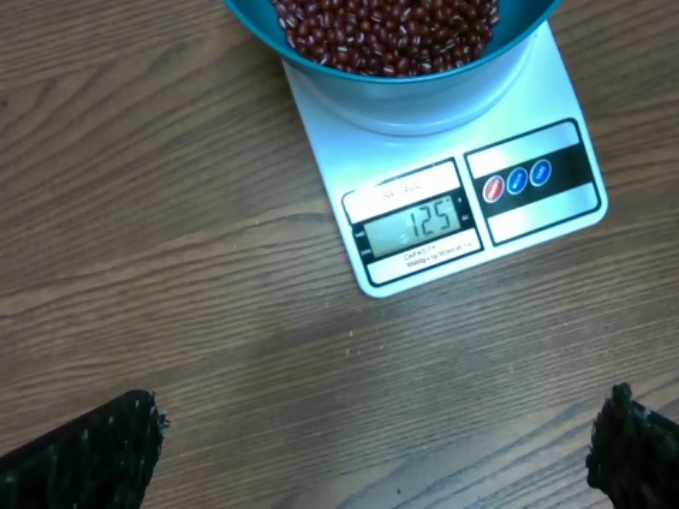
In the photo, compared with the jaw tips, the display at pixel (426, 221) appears higher.
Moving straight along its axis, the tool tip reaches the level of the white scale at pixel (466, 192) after 18.0 cm.
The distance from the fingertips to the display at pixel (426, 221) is 17.6 cm.
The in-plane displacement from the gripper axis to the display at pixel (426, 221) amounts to 2.4 cm to the right and 2.5 cm down.
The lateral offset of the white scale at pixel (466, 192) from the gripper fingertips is 4.6 cm to the right.
